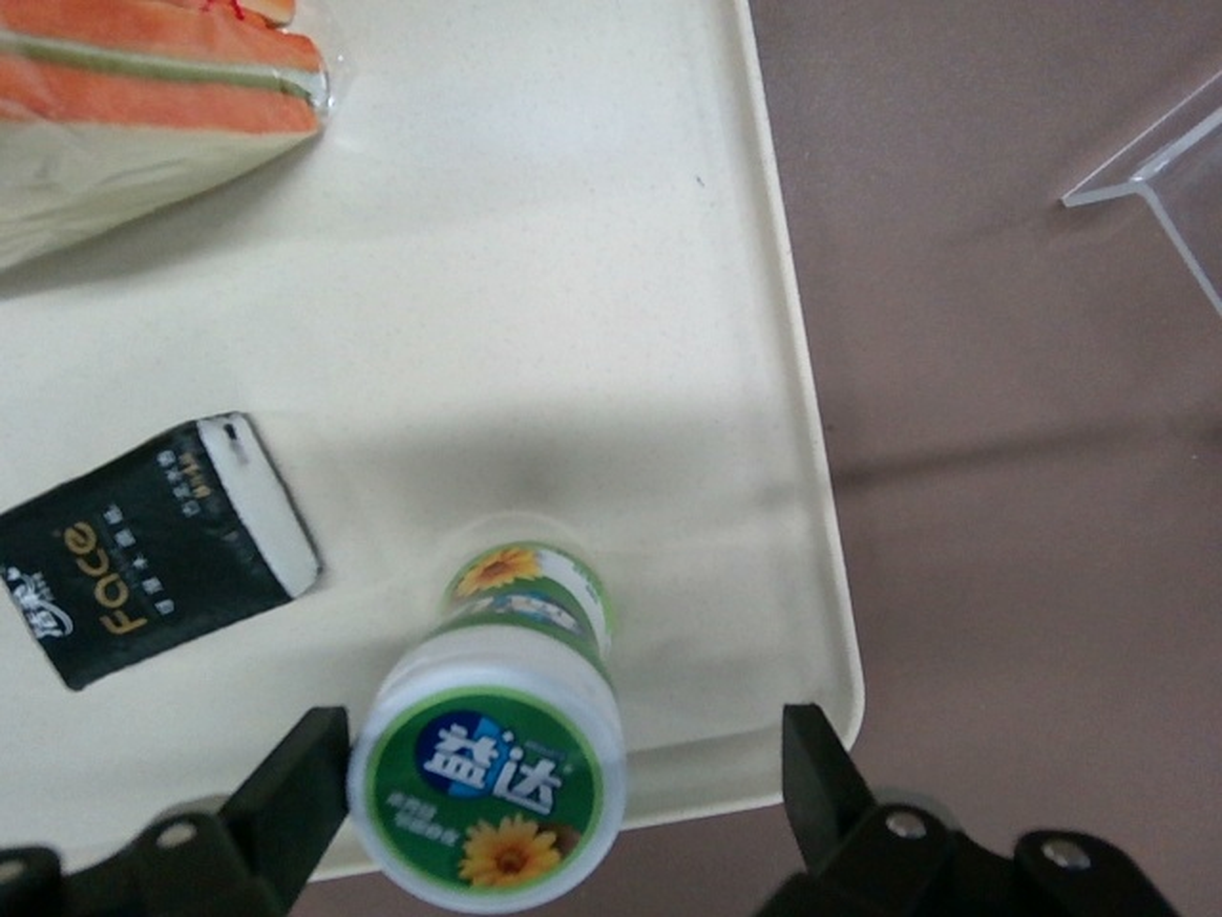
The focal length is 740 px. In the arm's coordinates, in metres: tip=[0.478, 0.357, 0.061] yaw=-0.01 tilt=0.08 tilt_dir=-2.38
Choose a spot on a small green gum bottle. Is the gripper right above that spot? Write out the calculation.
Small green gum bottle: at (491, 765)
Going straight down, the gripper lands at: (573, 712)
Offset right in the picture: about -0.013 m
Offset up in the picture: about 0.001 m
Picture right, in the arm's axes = (cos(yaw), sin(yaw)) = (cos(-0.01), sin(-0.01)) = (1.000, -0.010)
Picture up, in the arm's axes = (-sin(yaw), cos(yaw)) = (0.010, 1.000)
Move = offset right * picture right + offset up * picture up = -0.013 * (1.000, -0.010) + 0.001 * (0.010, 1.000) = (-0.013, 0.001) m
Target = tip + move = (0.478, 0.357) + (-0.013, 0.001) = (0.465, 0.358) m
Length of the move = sqrt((-0.013)^2 + 0.001^2) = 0.013 m
Lined up (within 0.02 m)? 0.013 < 0.02, so yes
